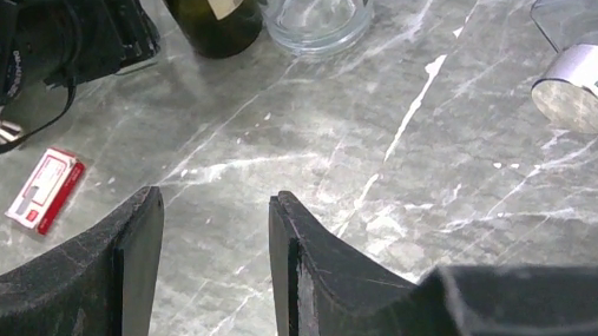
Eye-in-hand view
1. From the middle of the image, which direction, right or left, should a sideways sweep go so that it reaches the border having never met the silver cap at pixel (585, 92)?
left
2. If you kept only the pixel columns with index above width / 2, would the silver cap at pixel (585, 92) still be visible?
yes
